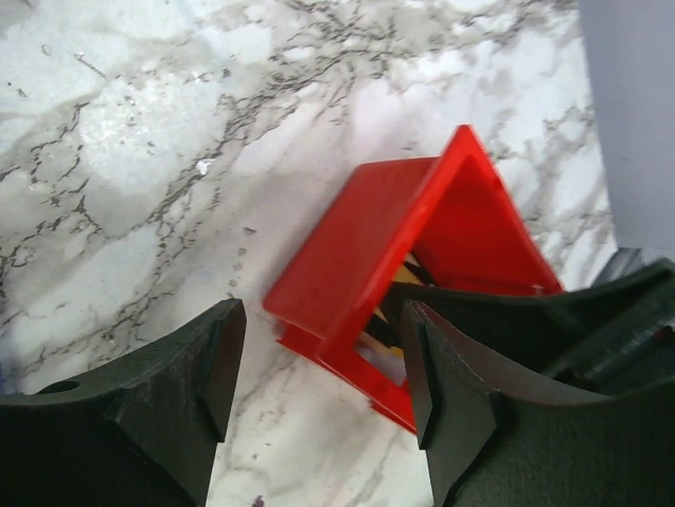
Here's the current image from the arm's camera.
Measured in 3D, the distance from the point at (432, 100) to the point at (25, 351) is twenty-six centimetres.
The picture puts the point at (326, 126) at a depth of twenty-three centimetres.
For the point at (586, 124) versus the point at (320, 180), the deeper object is the point at (586, 124).
Of the two, the point at (25, 351) and the point at (432, 100), the one nearest the camera is the point at (25, 351).
distance from the point at (320, 180) to the point at (586, 124) is roughly thirty-two centimetres
Seen from the camera, the point at (167, 77) lies at a depth of eighteen centimetres.
The depth of the point at (97, 169) is seventeen centimetres.
